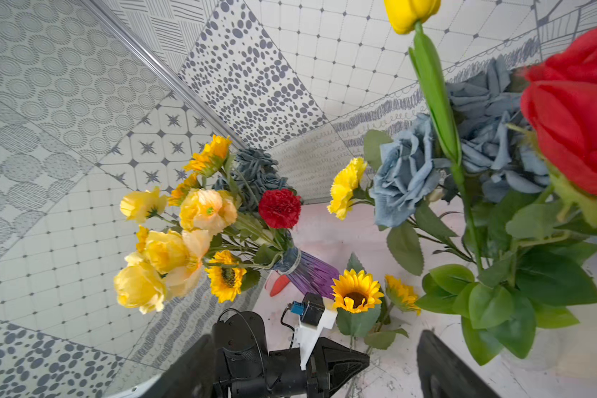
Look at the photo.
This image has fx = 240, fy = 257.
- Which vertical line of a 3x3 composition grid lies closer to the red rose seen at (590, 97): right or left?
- right
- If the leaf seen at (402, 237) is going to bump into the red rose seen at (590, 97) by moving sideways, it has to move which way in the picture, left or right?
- right
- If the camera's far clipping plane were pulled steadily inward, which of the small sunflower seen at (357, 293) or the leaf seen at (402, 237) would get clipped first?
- the small sunflower
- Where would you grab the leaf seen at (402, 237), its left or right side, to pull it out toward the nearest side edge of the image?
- right
